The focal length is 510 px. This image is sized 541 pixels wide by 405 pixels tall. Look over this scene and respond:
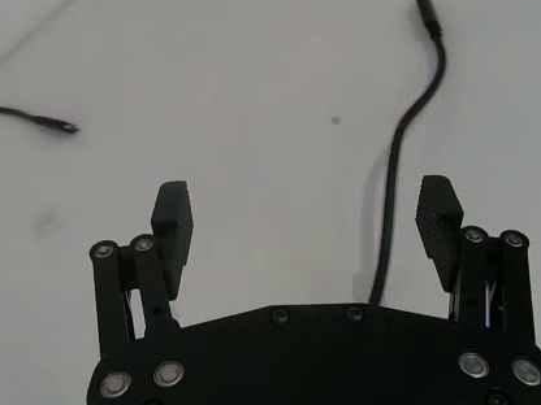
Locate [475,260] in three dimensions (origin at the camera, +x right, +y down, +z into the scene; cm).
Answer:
(5.6, 1.6, 14.0)

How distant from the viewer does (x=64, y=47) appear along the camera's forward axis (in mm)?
440

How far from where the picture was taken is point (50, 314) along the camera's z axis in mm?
300

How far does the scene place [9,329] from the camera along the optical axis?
0.994ft

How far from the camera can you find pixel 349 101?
29.6cm

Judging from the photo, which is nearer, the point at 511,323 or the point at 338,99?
the point at 511,323

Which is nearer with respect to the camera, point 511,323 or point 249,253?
point 511,323

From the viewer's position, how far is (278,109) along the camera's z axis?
1.038ft

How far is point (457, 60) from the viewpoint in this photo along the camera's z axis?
28.3cm

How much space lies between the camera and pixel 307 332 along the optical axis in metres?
0.111

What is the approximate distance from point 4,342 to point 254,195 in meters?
0.163

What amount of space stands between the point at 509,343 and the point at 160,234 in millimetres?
98

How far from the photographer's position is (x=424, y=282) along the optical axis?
23.5 centimetres

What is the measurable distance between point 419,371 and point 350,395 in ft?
0.048

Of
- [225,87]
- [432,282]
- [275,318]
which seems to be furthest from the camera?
[225,87]

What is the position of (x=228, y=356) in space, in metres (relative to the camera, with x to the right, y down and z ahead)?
(-0.009, 0.032, 0.108)

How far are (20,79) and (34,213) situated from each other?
14.6 cm
